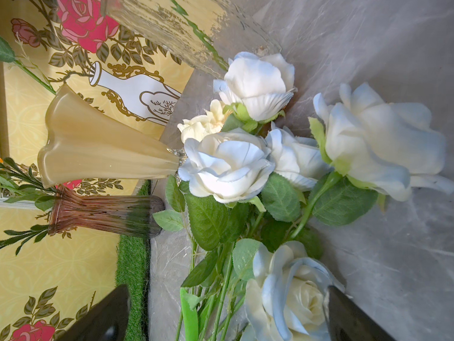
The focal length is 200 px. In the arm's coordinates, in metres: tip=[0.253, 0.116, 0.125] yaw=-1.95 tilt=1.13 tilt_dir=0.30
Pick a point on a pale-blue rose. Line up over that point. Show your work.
Pale-blue rose: pixel (290, 298)
Spot straight below the gripper: (345, 278)
Error right in the image ≈ -0.020 m
Error up in the image ≈ -0.012 m
Image right, in the arm's axes = (cos(yaw), sin(yaw)) = (cos(-1.95), sin(-1.95)) = (-0.370, -0.929)
Image up, in the arm's axes = (-sin(yaw), cos(yaw)) = (0.929, -0.370)
Move = error right × image right + error up × image up = -0.020 × (-0.370, -0.929) + (-0.012) × (0.929, -0.370) = (-0.004, 0.023) m
Target = tip + move = (0.253, 0.116) + (-0.004, 0.023) = (0.249, 0.139) m
Length of the move = √((-0.004)² + 0.023²) = 0.023 m
Lined up before moving (within 0.02 m)? 0.023 ≥ 0.02, so no
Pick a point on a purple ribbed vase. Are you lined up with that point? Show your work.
Purple ribbed vase: pixel (107, 214)
Spot straight below the gripper: (345, 278)
Error right in the image ≈ -0.422 m
Error up in the image ≈ 0.088 m
Image right, in the arm's axes = (cos(yaw), sin(yaw)) = (cos(-1.95), sin(-1.95)) = (-0.370, -0.929)
Image up, in the arm's axes = (-sin(yaw), cos(yaw)) = (0.929, -0.370)
Move = error right × image right + error up × image up = -0.422 × (-0.370, -0.929) + 0.088 × (0.929, -0.370) = (0.238, 0.359) m
Target = tip + move = (0.253, 0.116) + (0.238, 0.359) = (0.491, 0.475) m
Length of the move = √(0.238² + 0.359²) = 0.431 m
Lined up (within 0.02 m)? 0.431 ≥ 0.02, so no
